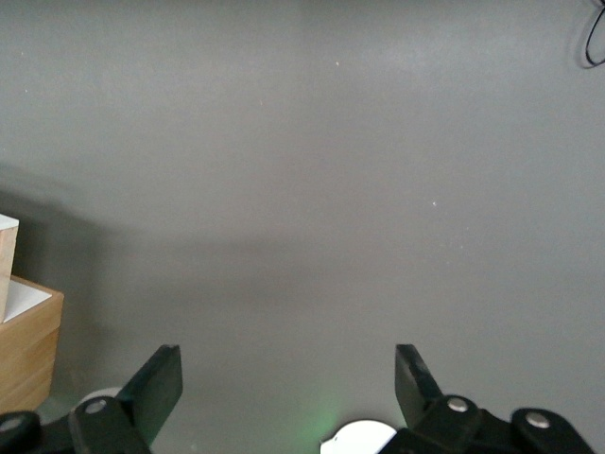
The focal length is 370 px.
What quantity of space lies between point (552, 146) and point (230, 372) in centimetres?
66.9

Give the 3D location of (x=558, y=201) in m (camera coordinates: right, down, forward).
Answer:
(0.385, -0.040, 0.552)

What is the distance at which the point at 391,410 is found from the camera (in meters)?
0.689

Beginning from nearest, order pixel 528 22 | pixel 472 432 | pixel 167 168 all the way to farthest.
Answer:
pixel 472 432, pixel 528 22, pixel 167 168

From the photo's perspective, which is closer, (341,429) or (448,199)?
(448,199)

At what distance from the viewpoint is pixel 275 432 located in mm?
735

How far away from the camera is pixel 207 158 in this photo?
0.594m

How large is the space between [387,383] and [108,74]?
0.712m

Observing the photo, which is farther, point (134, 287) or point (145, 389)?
point (134, 287)

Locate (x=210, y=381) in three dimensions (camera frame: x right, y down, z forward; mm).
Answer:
(-187, 302, 718)

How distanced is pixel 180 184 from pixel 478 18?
0.510 meters

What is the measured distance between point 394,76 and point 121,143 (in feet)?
1.471

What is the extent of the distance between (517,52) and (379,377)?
569mm

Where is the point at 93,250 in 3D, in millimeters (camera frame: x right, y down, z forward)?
(-389, 40, 666)

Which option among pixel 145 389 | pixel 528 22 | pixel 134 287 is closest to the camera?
pixel 145 389

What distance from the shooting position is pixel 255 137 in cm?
57.6

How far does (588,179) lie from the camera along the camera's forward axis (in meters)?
0.538

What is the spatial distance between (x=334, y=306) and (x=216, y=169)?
1.009 ft

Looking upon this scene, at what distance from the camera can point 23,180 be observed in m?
0.643

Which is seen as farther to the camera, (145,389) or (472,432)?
(145,389)

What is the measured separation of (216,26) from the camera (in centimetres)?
53.7

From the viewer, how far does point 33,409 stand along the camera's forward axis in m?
0.735

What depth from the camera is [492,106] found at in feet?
1.725
